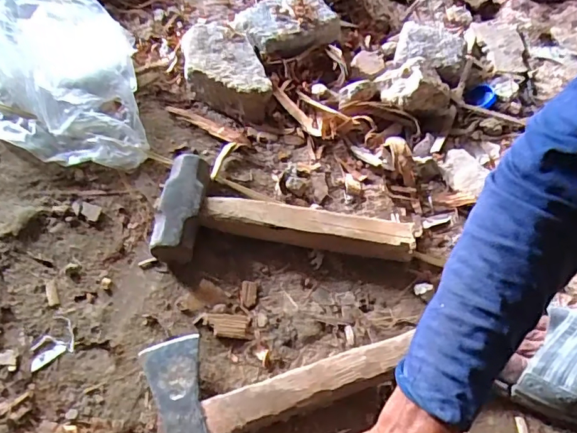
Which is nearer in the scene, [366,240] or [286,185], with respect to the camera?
[366,240]

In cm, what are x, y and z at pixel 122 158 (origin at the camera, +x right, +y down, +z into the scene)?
(-19.7, -6.9, 57.7)

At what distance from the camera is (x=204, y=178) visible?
21.09 inches

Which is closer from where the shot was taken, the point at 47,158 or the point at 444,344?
the point at 444,344

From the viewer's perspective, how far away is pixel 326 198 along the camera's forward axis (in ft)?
1.927

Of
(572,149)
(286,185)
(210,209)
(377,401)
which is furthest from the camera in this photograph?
(286,185)

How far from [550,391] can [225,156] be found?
42.0 cm

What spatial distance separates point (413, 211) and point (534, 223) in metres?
0.272

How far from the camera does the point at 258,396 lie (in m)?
0.417

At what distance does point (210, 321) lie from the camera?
0.475 m

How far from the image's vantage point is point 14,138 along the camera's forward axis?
0.568m

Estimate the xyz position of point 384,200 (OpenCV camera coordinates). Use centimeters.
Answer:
(11.7, -1.9, 59.2)

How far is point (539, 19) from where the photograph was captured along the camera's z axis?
0.811m

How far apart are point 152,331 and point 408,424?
0.840 ft

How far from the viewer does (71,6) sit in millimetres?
617

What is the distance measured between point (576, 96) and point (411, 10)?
0.582 m

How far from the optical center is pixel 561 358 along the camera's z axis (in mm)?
442

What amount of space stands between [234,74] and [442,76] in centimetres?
30.4

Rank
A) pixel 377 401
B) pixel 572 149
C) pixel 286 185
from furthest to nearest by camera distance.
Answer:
pixel 286 185 > pixel 377 401 > pixel 572 149

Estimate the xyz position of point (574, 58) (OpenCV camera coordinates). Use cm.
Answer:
(45.1, -24.8, 76.6)

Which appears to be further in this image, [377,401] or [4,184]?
[4,184]

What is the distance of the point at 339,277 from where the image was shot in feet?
1.720

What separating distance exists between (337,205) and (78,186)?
30.5 centimetres
